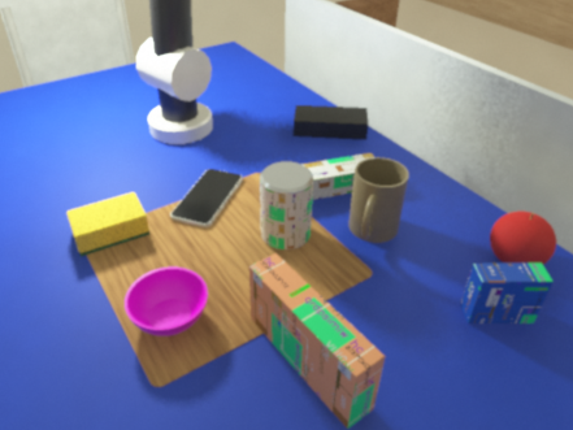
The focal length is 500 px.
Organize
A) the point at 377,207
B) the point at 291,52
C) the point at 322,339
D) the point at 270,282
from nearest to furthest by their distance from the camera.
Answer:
the point at 322,339, the point at 270,282, the point at 377,207, the point at 291,52

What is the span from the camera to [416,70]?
110.7 centimetres

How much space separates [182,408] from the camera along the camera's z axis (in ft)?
1.779

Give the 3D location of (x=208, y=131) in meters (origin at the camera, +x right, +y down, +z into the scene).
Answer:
(-0.154, -0.164, 0.982)

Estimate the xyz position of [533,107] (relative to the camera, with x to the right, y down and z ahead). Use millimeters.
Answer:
(438, -192, 907)

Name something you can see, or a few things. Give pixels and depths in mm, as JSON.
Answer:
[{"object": "box", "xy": [506, 292], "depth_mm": 604}, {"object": "bowl", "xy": [166, 300], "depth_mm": 650}, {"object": "phone", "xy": [207, 198], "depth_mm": 813}, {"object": "mug", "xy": [377, 199], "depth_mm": 701}]

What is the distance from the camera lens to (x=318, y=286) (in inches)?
26.77

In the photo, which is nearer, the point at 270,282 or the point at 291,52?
the point at 270,282

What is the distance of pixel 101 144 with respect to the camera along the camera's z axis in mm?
955

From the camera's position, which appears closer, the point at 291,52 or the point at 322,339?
the point at 322,339

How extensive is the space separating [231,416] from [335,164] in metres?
0.443

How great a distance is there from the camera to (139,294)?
0.632 metres

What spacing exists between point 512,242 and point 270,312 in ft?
1.106

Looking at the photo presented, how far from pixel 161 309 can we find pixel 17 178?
16.92 inches

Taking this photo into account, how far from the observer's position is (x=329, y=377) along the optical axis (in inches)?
20.31

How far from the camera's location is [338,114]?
0.984 metres

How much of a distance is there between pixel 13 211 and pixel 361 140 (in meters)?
0.630

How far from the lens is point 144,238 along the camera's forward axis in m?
0.748
